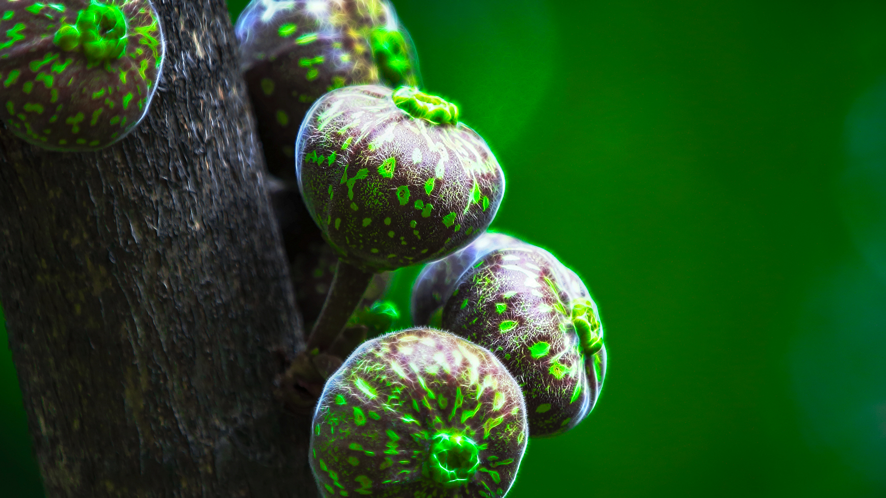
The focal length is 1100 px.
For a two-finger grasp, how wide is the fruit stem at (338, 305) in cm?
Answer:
About 0.6 cm
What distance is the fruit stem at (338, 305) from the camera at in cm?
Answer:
About 19.6 cm
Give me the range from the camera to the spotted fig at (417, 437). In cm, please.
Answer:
About 16.6 cm
